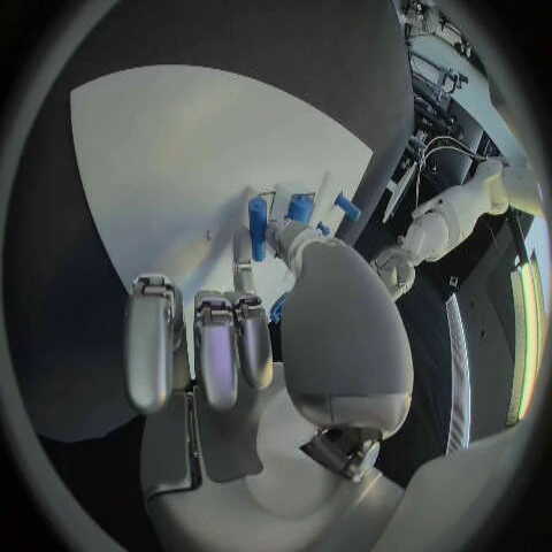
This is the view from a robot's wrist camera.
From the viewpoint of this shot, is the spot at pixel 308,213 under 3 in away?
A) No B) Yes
A) No
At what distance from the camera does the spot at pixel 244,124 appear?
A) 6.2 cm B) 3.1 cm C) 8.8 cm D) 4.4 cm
C) 8.8 cm
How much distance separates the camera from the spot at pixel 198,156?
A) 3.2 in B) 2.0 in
A) 3.2 in
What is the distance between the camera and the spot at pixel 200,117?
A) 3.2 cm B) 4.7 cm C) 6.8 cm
C) 6.8 cm
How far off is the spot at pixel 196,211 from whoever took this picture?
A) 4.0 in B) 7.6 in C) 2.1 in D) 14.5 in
A) 4.0 in
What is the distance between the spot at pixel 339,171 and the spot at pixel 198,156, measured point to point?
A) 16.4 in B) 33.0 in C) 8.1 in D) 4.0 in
C) 8.1 in
